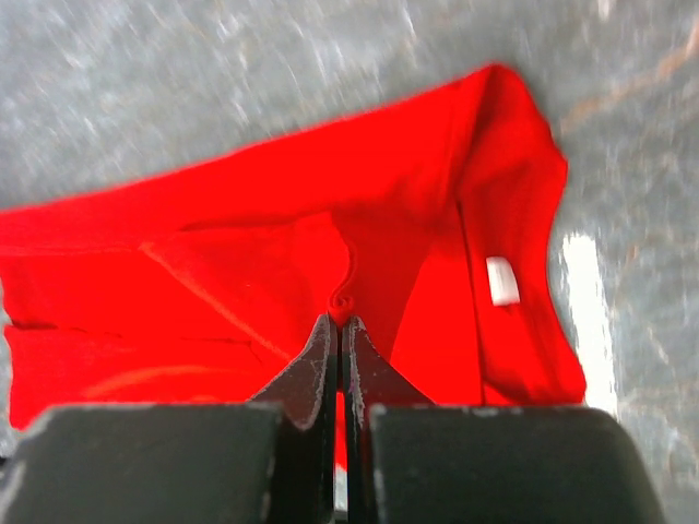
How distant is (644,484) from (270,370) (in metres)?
0.344

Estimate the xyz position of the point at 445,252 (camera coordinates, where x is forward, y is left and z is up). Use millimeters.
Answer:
(284, -65, 7)

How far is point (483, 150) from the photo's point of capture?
0.870ft

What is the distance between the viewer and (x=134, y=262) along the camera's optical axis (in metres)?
0.410

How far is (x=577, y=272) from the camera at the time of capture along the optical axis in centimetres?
26.0

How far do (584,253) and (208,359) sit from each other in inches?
12.24

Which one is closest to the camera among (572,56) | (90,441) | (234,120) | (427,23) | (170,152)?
(90,441)

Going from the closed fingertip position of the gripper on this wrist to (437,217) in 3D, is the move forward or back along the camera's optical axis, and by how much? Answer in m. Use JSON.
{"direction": "forward", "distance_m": 0.133}

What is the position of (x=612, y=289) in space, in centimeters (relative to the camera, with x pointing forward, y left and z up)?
(25.4, -15.9, -1.6)

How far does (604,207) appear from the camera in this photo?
9.86 inches

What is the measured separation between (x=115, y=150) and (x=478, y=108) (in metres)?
0.342

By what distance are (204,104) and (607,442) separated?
1.276ft

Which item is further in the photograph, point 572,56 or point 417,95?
point 417,95

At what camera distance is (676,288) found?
0.788 feet

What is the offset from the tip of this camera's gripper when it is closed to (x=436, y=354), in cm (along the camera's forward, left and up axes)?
(14.3, -6.3, -4.2)

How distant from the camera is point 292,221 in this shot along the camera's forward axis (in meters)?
0.330

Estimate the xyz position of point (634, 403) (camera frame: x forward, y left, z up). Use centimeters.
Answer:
(25.5, -17.3, -8.5)

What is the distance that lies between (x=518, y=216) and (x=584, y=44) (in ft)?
0.344

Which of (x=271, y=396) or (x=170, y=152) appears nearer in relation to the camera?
(x=271, y=396)

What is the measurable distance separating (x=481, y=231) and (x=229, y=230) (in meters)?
0.199

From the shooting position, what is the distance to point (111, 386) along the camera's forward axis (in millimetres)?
441

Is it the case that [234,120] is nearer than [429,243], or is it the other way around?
[429,243]

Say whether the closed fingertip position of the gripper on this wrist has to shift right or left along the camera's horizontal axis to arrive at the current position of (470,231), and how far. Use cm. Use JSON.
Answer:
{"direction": "right", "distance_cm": 8.1}

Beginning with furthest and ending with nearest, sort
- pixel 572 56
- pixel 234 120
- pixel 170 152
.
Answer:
1. pixel 170 152
2. pixel 234 120
3. pixel 572 56

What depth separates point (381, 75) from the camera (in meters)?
0.296

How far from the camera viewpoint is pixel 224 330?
1.226ft

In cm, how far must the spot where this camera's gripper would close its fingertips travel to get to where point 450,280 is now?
15.3
